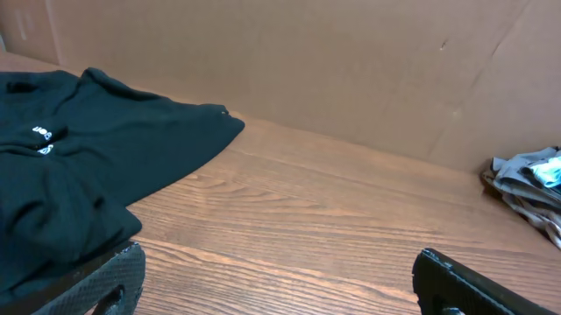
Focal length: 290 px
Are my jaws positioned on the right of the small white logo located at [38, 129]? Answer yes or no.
Yes.
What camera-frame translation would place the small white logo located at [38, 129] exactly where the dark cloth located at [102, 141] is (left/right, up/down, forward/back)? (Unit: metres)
0.047 to the right, 0.011 down, 0.043 forward
